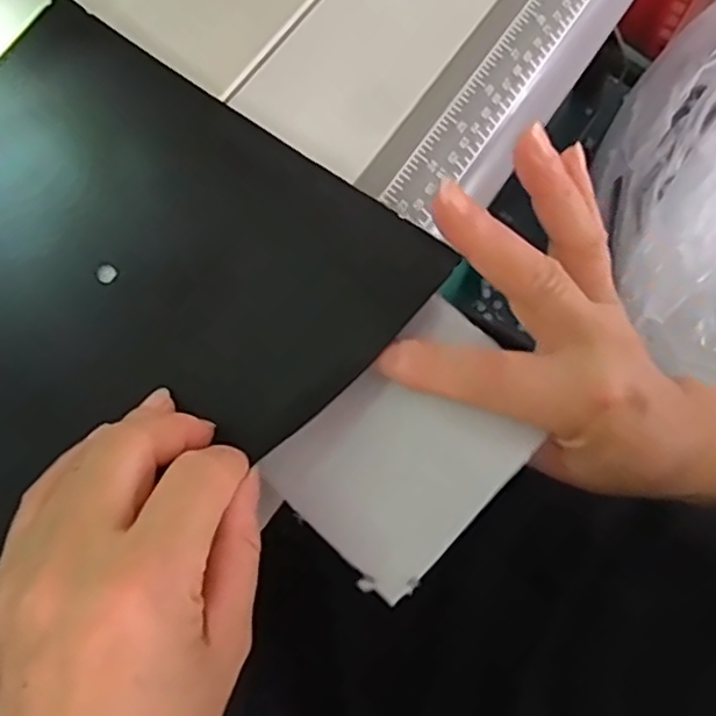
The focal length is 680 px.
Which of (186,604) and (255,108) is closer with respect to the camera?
(186,604)

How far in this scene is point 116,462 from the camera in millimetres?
204

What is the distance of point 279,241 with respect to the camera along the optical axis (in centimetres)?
28.5

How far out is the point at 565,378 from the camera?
0.773ft

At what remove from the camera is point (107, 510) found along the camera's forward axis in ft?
0.634

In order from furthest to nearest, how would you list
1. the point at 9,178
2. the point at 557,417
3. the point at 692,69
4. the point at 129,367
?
1. the point at 692,69
2. the point at 9,178
3. the point at 129,367
4. the point at 557,417

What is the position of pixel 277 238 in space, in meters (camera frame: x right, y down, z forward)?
(-0.034, -0.050, 0.285)

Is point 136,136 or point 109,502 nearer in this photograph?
point 109,502

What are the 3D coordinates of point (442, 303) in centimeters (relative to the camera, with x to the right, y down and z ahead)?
(3.4, -2.2, 27.3)

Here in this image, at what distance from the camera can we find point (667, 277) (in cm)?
49.3

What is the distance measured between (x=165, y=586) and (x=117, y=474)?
40 mm

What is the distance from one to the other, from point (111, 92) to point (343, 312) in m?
0.153

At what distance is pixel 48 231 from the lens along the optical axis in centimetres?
28.8

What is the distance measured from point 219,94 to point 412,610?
0.296 meters

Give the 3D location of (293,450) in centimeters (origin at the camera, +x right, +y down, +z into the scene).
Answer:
(-2.4, 3.5, 25.3)

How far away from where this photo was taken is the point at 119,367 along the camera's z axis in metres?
0.265

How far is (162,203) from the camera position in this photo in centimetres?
29.2

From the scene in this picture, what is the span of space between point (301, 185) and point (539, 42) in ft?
0.485

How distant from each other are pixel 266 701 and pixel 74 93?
0.338 m

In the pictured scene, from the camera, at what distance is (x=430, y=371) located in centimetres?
24.6

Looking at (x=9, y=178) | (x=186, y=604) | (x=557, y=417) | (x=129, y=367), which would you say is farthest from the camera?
(x=9, y=178)

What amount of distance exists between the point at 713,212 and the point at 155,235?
1.254 feet

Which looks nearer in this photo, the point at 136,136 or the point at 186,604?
the point at 186,604
